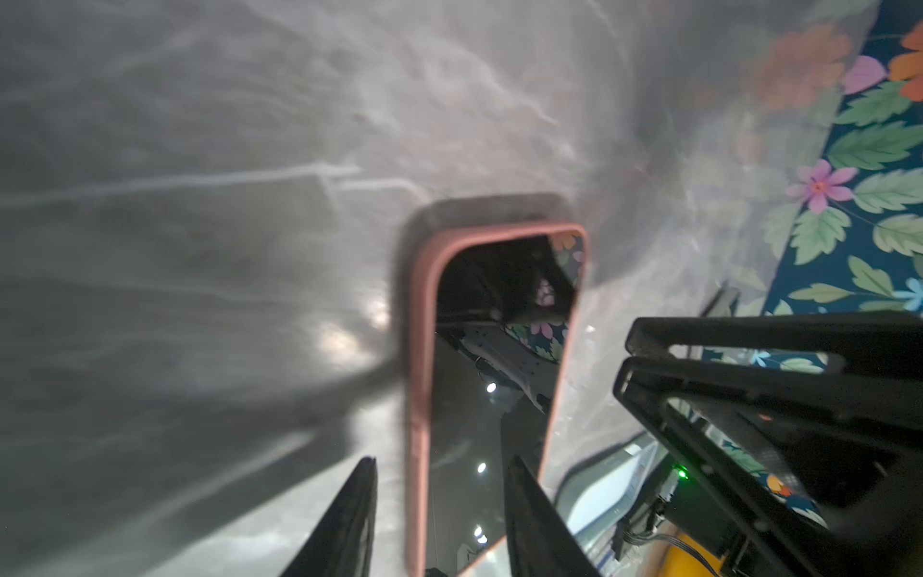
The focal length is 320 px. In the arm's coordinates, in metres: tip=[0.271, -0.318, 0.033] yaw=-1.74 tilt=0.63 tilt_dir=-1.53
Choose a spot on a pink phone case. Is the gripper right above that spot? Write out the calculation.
Pink phone case: pixel (418, 400)
Going straight down, the gripper lands at: (410, 441)
Offset right in the image ≈ 0.004 m
Offset up in the image ≈ 0.015 m
Image right, in the arm's axes = (cos(yaw), sin(yaw)) = (cos(-1.74), sin(-1.74)) = (-0.168, -0.986)
Image up, in the arm's axes = (-sin(yaw), cos(yaw)) = (0.986, -0.168)
Move = offset right · image right + offset up · image up = 0.004 · (-0.168, -0.986) + 0.015 · (0.986, -0.168) = (0.014, -0.006) m
Target = tip + move = (0.271, -0.318) + (0.014, -0.006) = (0.285, -0.324) m
Distance to move = √(0.014² + (-0.006)²) = 0.015 m
Lined up (within 0.02 m)? 0.015 < 0.02, so yes
